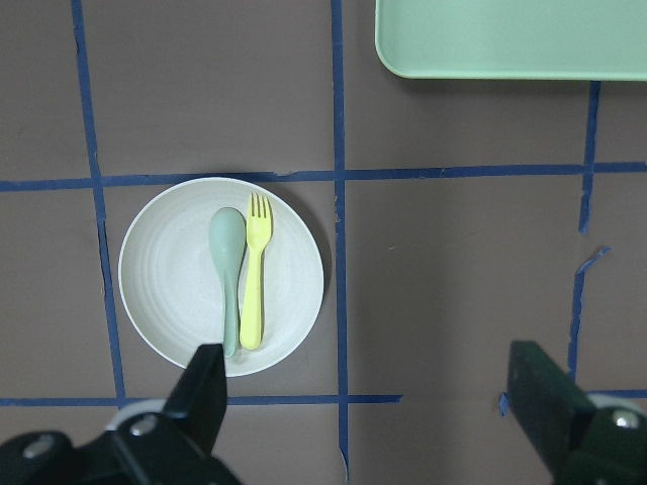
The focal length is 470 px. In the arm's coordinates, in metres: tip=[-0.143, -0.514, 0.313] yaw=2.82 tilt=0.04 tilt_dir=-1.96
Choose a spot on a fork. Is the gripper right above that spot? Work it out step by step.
Fork: pixel (259, 211)
Where the gripper would land: (349, 227)
Offset right in the image ≈ -0.088 m
Offset up in the image ≈ 0.019 m
Image right, in the arm's axes = (cos(yaw), sin(yaw)) = (cos(2.82), sin(2.82)) = (-0.949, 0.316)
Image up, in the arm's axes = (-sin(yaw), cos(yaw)) = (-0.316, -0.949)
Move = offset right · image right + offset up · image up = -0.088 · (-0.949, 0.316) + 0.019 · (-0.316, -0.949) = (0.078, -0.046) m
New position = tip + move = (-0.143, -0.514) + (0.078, -0.046) = (-0.065, -0.560) m
Distance to move = √(0.078² + (-0.046)²) = 0.091 m
Lined up (within 0.02 m)? 0.091 ≥ 0.02, so no
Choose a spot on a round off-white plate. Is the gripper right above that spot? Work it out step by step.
Round off-white plate: pixel (169, 285)
Where the gripper would land: (349, 227)
Offset right in the image ≈ -0.185 m
Offset up in the image ≈ -0.056 m
Image right, in the arm's axes = (cos(yaw), sin(yaw)) = (cos(2.82), sin(2.82)) = (-0.949, 0.316)
Image up, in the arm's axes = (-sin(yaw), cos(yaw)) = (-0.316, -0.949)
Move = offset right · image right + offset up · image up = -0.185 · (-0.949, 0.316) + (-0.056) · (-0.316, -0.949) = (0.193, -0.005) m
New position = tip + move = (-0.143, -0.514) + (0.193, -0.005) = (0.050, -0.519) m
Distance to move = √(0.193² + (-0.005)²) = 0.193 m
Lined up (within 0.02 m)? 0.193 ≥ 0.02, so no
